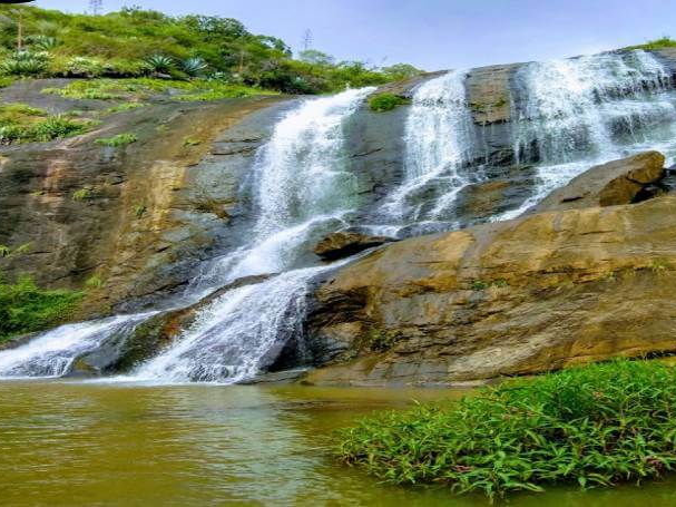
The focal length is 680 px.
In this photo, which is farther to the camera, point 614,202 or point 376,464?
point 614,202

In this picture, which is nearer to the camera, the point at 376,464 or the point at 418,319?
the point at 376,464

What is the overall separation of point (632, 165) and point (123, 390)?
33.5ft

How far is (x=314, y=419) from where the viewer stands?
6.20 metres

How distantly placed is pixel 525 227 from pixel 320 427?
6263mm

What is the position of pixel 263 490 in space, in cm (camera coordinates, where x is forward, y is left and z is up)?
(369, 40, -129)

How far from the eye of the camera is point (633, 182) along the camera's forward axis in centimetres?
1296

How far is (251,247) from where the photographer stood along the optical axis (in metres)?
17.6

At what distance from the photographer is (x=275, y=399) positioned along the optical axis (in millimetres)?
7888

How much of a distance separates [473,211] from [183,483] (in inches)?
529

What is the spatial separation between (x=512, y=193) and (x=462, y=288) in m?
6.87

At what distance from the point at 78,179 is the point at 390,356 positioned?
1412 cm

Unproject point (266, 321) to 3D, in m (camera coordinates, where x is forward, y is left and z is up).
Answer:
(11.78, 1.24, -1.18)

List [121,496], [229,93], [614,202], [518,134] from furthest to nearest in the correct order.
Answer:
[229,93], [518,134], [614,202], [121,496]

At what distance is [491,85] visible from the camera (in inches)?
870

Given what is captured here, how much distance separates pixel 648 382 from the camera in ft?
14.4

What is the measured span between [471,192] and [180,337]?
27.5 feet

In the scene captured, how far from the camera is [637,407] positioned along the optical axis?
13.5ft

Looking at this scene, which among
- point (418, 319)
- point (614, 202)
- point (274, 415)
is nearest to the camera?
point (274, 415)

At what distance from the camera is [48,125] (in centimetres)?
2379

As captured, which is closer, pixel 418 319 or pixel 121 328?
pixel 418 319

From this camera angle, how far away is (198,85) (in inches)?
1342

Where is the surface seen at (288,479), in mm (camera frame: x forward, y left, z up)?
(3929, 283, -1310)
